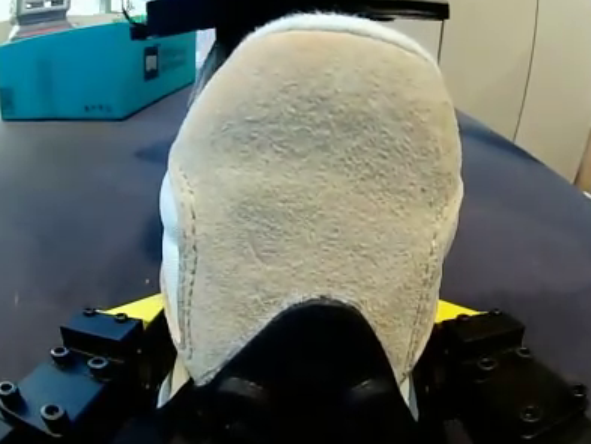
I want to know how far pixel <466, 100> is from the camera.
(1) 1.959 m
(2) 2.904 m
(1)
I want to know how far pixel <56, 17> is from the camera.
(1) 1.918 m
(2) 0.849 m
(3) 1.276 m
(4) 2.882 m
(1)
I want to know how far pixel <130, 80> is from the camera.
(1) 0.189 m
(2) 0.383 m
(2)
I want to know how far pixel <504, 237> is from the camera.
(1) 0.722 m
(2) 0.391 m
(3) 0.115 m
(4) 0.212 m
(4)
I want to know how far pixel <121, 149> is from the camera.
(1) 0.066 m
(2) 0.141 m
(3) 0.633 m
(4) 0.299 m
(4)
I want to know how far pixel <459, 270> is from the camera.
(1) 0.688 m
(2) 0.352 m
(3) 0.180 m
(3)
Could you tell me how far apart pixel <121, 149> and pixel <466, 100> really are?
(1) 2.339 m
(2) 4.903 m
(1)
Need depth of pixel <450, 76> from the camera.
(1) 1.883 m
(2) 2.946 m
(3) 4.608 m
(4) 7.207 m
(1)
